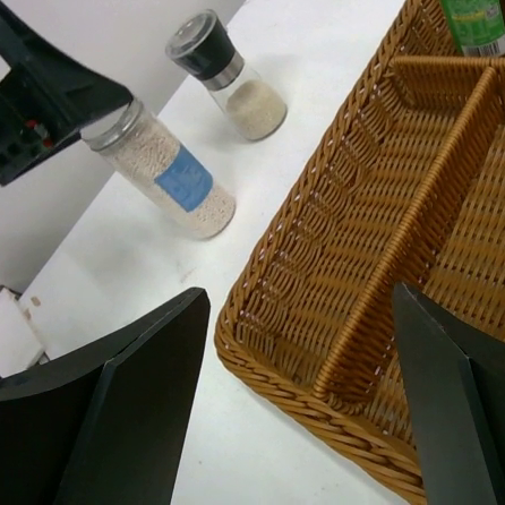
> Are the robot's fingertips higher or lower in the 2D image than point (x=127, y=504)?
Higher.
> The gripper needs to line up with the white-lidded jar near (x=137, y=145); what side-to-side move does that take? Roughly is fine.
Left: 146 millimeters.
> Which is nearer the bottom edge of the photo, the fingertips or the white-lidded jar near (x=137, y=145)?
The fingertips.
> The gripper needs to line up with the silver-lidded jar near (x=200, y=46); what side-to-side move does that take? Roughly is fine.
Left: 98 millimeters.
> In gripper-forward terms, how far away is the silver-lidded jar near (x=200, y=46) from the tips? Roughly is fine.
About 319 millimeters.
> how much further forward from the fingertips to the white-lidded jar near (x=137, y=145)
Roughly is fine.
About 226 millimeters.
